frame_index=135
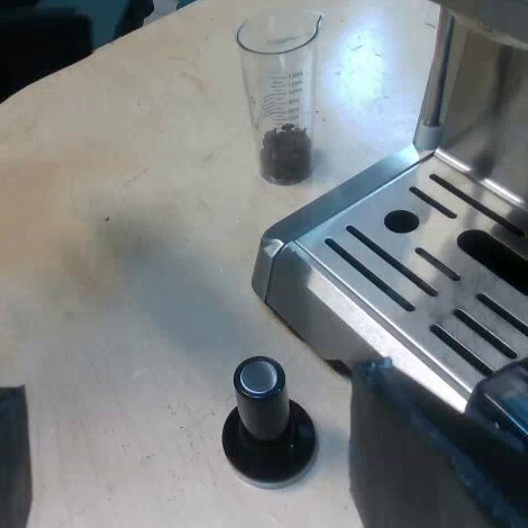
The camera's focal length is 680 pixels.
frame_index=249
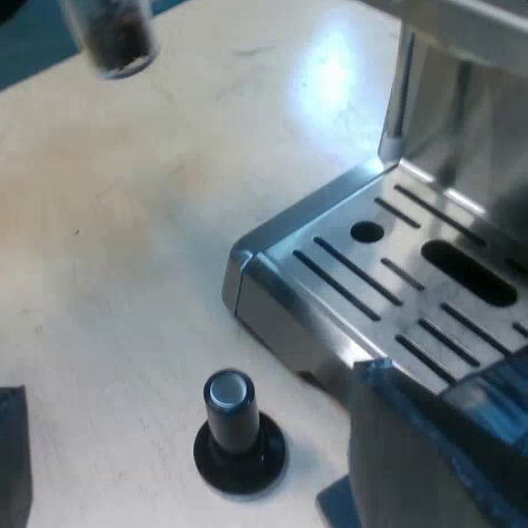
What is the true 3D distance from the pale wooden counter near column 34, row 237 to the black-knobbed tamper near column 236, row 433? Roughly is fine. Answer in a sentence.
The vector from the pale wooden counter near column 34, row 237 to the black-knobbed tamper near column 236, row 433 has a length of 10 inches.
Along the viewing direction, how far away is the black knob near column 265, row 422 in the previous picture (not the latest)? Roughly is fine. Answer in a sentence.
From where the picture was taken, the black knob near column 265, row 422 in the previous picture (not the latest) is about 13 inches away.
